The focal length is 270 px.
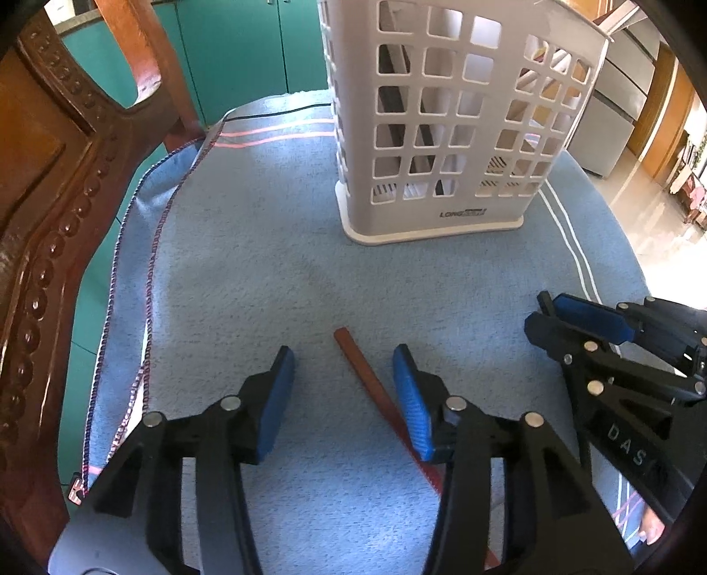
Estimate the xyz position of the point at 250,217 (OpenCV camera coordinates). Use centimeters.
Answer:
(-5.8, -4.2, 16.3)

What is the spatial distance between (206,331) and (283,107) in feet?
0.664

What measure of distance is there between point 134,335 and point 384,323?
0.144m

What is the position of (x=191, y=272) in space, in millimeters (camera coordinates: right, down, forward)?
(-86, -7, 139)

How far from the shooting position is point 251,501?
3.42 inches

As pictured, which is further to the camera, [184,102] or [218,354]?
[184,102]

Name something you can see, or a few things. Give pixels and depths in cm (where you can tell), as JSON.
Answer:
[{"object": "red-brown chopstick", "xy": [354, 358], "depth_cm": 12.4}, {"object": "pale perforated utensil holder", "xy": [442, 133], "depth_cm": 10.1}, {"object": "blue towel", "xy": [248, 274], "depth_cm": 14.4}, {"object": "carved wooden chair", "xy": [53, 199]}]

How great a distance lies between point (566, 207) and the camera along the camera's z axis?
0.543 feet

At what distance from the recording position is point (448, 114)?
0.299ft

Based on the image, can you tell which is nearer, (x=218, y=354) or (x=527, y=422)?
(x=527, y=422)

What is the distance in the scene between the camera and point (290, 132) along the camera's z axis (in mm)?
198

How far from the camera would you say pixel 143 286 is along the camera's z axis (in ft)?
0.457

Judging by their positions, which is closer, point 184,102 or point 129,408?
point 129,408

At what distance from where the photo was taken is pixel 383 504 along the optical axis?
88 millimetres

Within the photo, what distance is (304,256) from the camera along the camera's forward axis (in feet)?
0.502

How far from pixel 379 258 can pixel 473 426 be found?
0.351 feet

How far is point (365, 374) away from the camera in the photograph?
0.120 m

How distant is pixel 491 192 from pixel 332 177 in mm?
108
